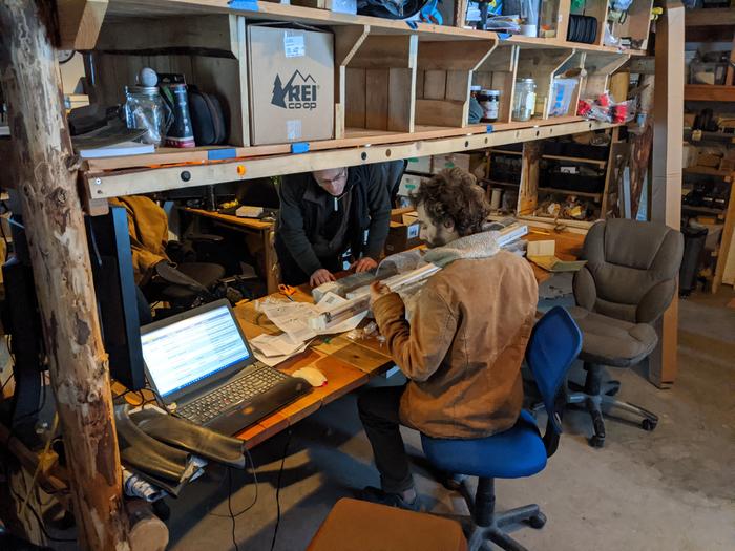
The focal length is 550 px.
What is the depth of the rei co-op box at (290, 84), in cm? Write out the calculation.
Edge pixels: (289, 28), (289, 142)
Real size: about 32.1 cm
Apparent size = 142 - 28 = 114 px
Depth = focal length * real size / apparent size = 550 * 32.1 / 114 = 154.9 cm
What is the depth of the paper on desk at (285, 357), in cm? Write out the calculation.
Edge pixels: (252, 351), (307, 345)
Real size: about 19.3 cm
Apparent size = sqrt((307 - 252)^2 + (351 - 345)^2) = 55 px
Depth = focal length * real size / apparent size = 550 * 19.3 / 55 = 193.0 cm
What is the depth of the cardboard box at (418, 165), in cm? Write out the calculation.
Edge pixels: (406, 166), (431, 166)
Real size: about 23.1 cm
Apparent size = 431 - 406 = 25 px
Depth = focal length * real size / apparent size = 550 * 23.1 / 25 = 508.2 cm
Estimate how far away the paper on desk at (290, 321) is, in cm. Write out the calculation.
Edge pixels: (255, 304), (317, 315)
Real size: about 24.9 cm
Apparent size = sqrt((317 - 255)^2 + (315 - 304)^2) = 63 px
Depth = focal length * real size / apparent size = 550 * 24.9 / 63 = 217.4 cm
